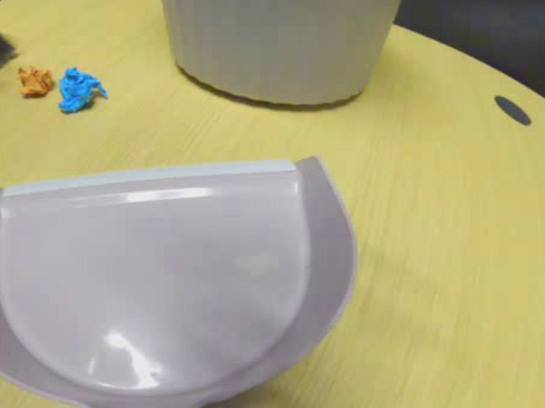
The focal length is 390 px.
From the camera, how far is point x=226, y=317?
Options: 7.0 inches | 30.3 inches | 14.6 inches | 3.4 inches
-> 7.0 inches
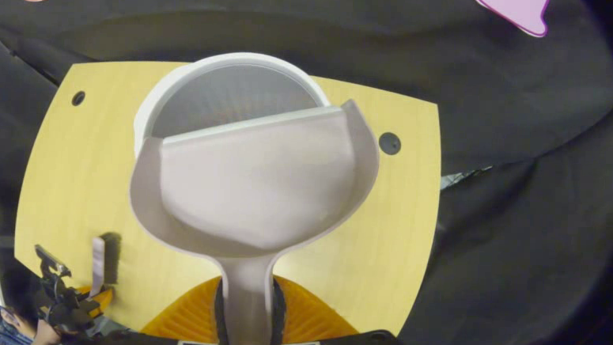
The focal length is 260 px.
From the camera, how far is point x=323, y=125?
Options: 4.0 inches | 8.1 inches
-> 8.1 inches
